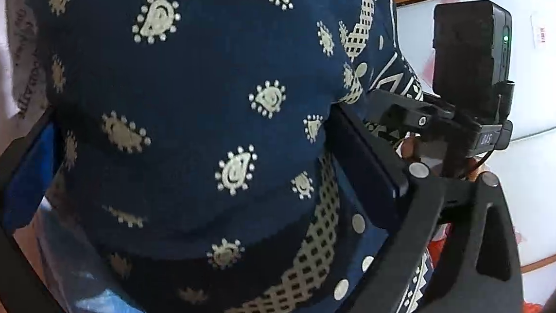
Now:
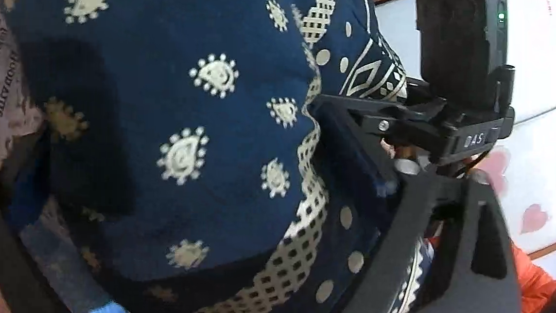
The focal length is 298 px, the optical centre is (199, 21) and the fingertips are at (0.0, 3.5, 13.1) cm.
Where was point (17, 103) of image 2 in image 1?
[41, 105]
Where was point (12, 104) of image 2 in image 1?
[36, 107]
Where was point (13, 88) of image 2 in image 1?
[37, 89]
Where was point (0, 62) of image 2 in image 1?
[23, 59]
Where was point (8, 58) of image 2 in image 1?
[32, 55]
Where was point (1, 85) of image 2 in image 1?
[24, 85]
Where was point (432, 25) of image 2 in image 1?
[446, 43]
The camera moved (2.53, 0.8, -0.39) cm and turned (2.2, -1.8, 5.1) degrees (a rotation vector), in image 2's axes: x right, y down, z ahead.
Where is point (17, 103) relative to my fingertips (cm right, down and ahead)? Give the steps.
Same point in image 1: (41, 105)
Lens distortion: too large to triangulate
Depth by eye ≈ 12.4 cm
Right of the camera ≈ -9.0 cm
Down from the camera ≈ 4.1 cm
Offset = (right, down, depth) - fingertips = (-9.0, 4.1, 12.4) - (0.0, 3.5, 13.1) = (-9.0, 0.6, -0.7) cm
Between the fingers? no
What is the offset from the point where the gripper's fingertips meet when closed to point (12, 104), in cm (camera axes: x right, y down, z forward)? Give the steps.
Same point in image 1: (36, 107)
Lens distortion: too large to triangulate
Depth by eye ≈ 12.3 cm
Right of the camera ≈ -9.3 cm
Down from the camera ≈ 4.2 cm
Offset = (right, down, depth) - fingertips = (-9.3, 4.2, 12.3) - (0.0, 3.5, 13.1) = (-9.3, 0.7, -0.8) cm
Between the fingers? no
